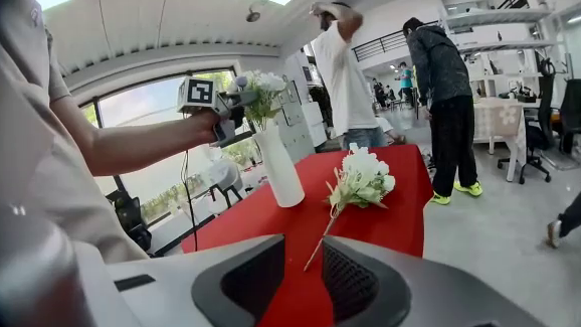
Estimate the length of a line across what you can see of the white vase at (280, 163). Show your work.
Actual span ≈ 7.5 cm
Opposite edges: (266, 170), (290, 160)
Apparent span = √((290 - 266)² + (170 - 160)²) = 26 px
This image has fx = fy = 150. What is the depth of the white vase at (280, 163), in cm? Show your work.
Depth = focal length · actual span / apparent span = 150 · 7.5 / 26 = 43.3 cm
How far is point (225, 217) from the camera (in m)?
0.501
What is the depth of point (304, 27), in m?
2.662
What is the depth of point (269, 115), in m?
0.407
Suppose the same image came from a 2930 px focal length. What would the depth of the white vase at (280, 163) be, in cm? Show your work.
Depth = focal length · actual span / apparent span = 2930 · 7.5 / 26 = 845.2 cm
